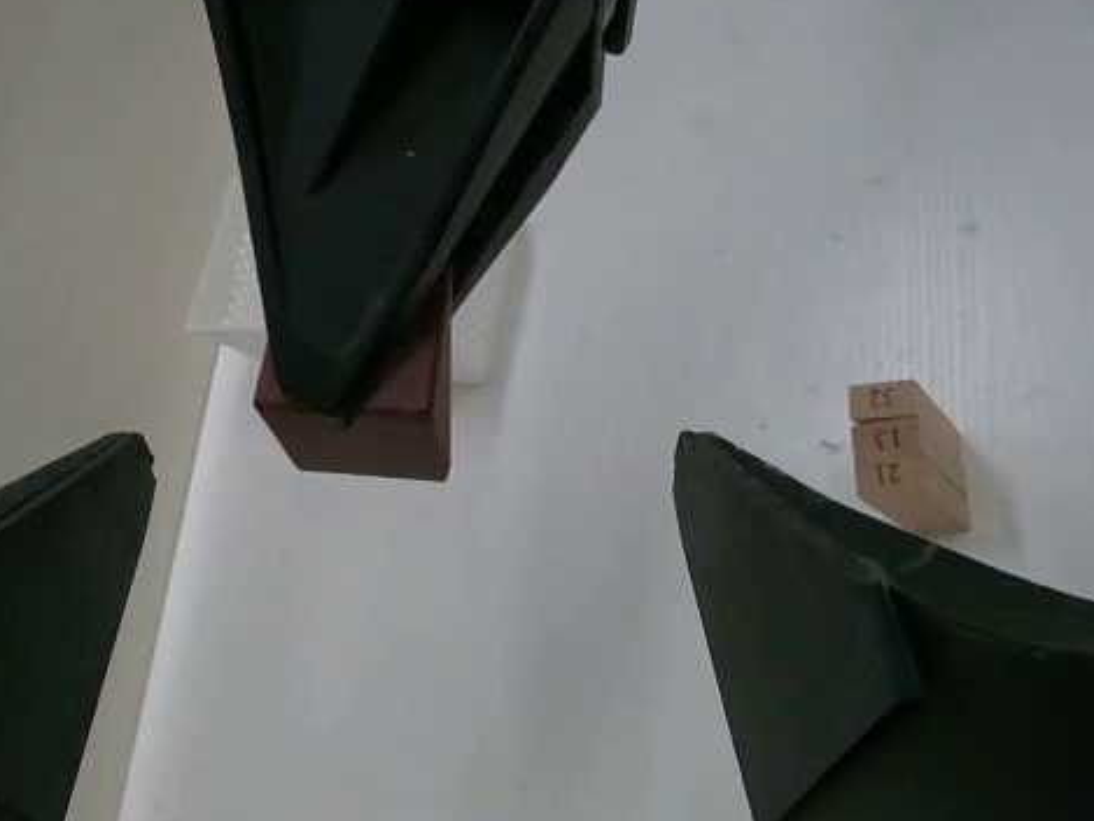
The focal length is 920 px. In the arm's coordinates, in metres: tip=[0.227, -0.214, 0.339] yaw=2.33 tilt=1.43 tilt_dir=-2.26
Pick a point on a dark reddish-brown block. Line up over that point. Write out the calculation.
Dark reddish-brown block: pixel (400, 434)
Going straight down, the gripper lands at: (404, 455)
Offset right in the picture ~ -0.001 m
Offset up in the picture ~ 0.004 m
Picture right, in the arm's axes = (cos(yaw), sin(yaw)) = (cos(2.33), sin(2.33)) = (-0.688, 0.725)
Picture up, in the arm's axes = (-sin(yaw), cos(yaw)) = (-0.725, -0.688)
Move = offset right * picture right + offset up * picture up = -0.001 * (-0.688, 0.725) + 0.004 * (-0.725, -0.688) = (-0.002, -0.003) m
Goal = tip + move = (0.227, -0.214) + (-0.002, -0.003) = (0.225, -0.217) m
Distance to move = sqrt((-0.002)**2 + (-0.003)**2) = 0.004 m
Already lined up (within 0.02 m)? 0.004 < 0.02, so yes
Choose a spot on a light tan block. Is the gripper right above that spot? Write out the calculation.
Light tan block: pixel (903, 488)
Going straight down, the gripper lands at: (404, 455)
Offset right in the picture ~ 0.015 m
Offset up in the picture ~ 0.058 m (as if seen from straight overhead; perspective puts the point's pixel below the landing spot)
Picture right, in the arm's axes = (cos(yaw), sin(yaw)) = (cos(2.33), sin(2.33)) = (-0.688, 0.725)
Picture up, in the arm's axes = (-sin(yaw), cos(yaw)) = (-0.725, -0.688)
Move = offset right * picture right + offset up * picture up = 0.015 * (-0.688, 0.725) + 0.058 * (-0.725, -0.688) = (-0.052, -0.029) m
Goal = tip + move = (0.227, -0.214) + (-0.052, -0.029) = (0.175, -0.243) m
Distance to move = sqrt((-0.052)**2 + (-0.029)**2) = 0.060 m
Lined up (within 0.02 m)? 0.060 >= 0.02, so no
